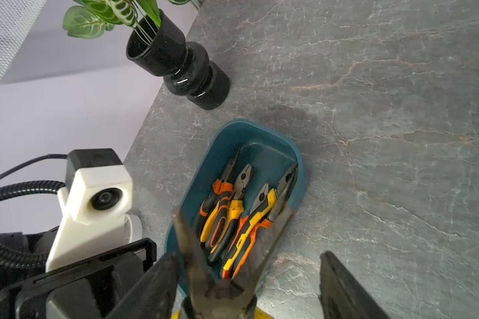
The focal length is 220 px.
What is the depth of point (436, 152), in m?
0.26
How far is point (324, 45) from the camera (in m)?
0.38
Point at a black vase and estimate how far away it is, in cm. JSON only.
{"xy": [172, 59], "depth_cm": 36.4}
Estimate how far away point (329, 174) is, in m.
0.31
